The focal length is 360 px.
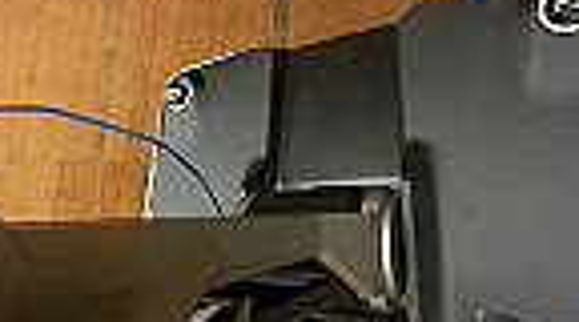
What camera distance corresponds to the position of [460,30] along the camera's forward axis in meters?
0.41

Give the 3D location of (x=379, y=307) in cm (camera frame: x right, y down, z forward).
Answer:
(8.7, 14.1, 34.4)

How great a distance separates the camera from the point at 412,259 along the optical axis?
1.147 ft

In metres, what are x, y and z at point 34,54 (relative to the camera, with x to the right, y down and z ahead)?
(-0.912, -0.383, 1.350)

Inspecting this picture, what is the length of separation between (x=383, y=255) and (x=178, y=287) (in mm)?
214

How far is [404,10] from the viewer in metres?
0.72

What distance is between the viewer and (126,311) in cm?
13.1

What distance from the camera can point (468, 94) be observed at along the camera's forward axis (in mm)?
390

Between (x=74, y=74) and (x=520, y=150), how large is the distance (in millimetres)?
1294

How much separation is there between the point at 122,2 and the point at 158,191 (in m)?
0.82

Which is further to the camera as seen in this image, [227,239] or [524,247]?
[524,247]

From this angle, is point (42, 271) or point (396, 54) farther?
point (396, 54)

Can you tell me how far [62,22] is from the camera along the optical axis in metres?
1.29

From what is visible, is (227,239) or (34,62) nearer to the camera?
(227,239)

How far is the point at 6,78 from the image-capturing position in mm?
1425

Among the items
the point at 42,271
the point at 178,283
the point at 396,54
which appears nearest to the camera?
the point at 42,271

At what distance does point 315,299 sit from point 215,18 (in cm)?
85.3

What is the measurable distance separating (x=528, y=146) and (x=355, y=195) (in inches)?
7.22

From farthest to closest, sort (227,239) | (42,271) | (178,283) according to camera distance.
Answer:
1. (227,239)
2. (178,283)
3. (42,271)

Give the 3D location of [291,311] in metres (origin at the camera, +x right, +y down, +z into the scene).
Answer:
(0.002, 0.104, 0.250)

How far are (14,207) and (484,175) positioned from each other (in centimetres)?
147.8

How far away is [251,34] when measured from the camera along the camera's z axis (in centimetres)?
88.9

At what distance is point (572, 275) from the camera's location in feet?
1.04
